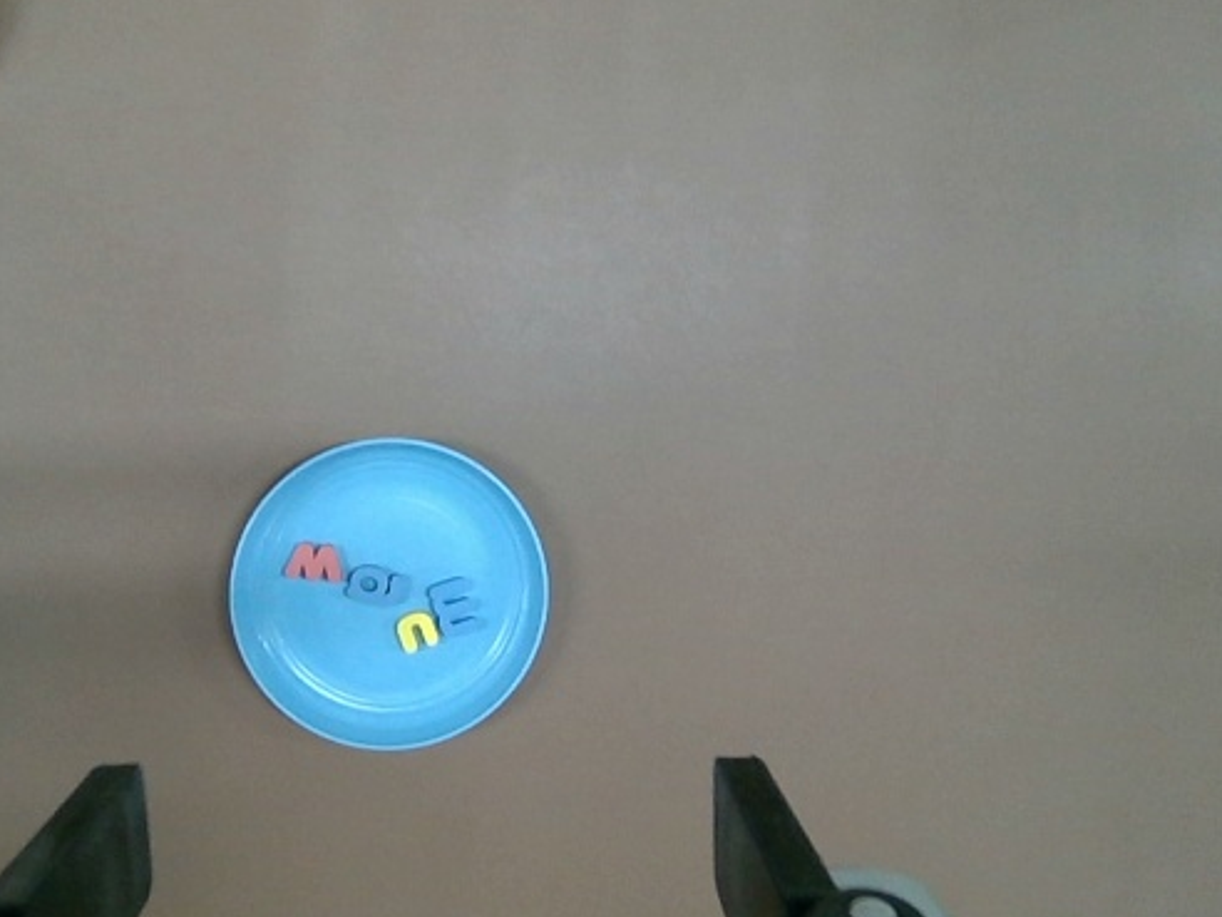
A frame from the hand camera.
(1) Pulling the red letter toward the side edge of the photo it's closest to: left or right?
A: left B: right
Solution: A
(2) Is the red letter closer to the right or left edge of the photo?
A: left B: right
Solution: A
(3) To grab the blue plate @ (x=388, y=567), should the gripper move toward the left or right side of the image?
A: left B: right
Solution: A
(4) To centre the blue plate @ (x=388, y=567) in a zoomed-in view, which direction should the view window pan, left or right?
A: right B: left
Solution: B
